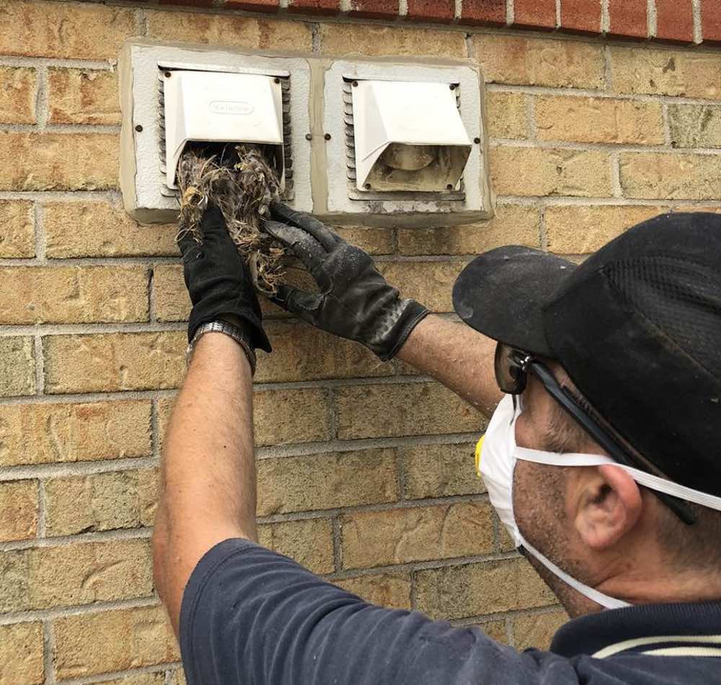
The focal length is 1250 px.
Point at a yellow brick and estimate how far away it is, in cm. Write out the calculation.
Pixel: (229, 31)
Opposite edges: (148, 24), (311, 38)
Size in pixels = sqrt((311 - 148)**2 + (38 - 24)**2) = 164 px
True size ~ 19.4 cm
Distance from the camera = focal length * true size / size in pixels = 1250 * 19.4 / 164 = 147.9 cm
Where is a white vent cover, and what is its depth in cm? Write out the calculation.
Pixel: (220, 112)
Opposite edges: (164, 118), (282, 106)
Size in pixels = sqrt((282 - 164)**2 + (118 - 106)**2) = 119 px
True size ~ 13.5 cm
Distance from the camera = focal length * true size / size in pixels = 1250 * 13.5 / 119 = 141.8 cm
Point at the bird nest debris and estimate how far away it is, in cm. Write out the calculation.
Pixel: (235, 201)
Opposite edges: (205, 144), (277, 290)
Size in pixels = sqrt((277 - 205)**2 + (290 - 144)**2) = 163 px
True size ~ 18.6 cm
Distance from the camera = focal length * true size / size in pixels = 1250 * 18.6 / 163 = 142.6 cm
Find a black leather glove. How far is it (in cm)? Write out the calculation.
Pixel: (342, 286)
Opposite edges: (272, 217), (401, 344)
Size in pixels = sqrt((401 - 272)**2 + (344 - 217)**2) = 181 px
True size ~ 21.1 cm
Distance from the camera = focal length * true size / size in pixels = 1250 * 21.1 / 181 = 145.7 cm
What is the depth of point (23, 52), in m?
1.414
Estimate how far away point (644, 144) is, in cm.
164.9
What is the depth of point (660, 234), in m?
1.109
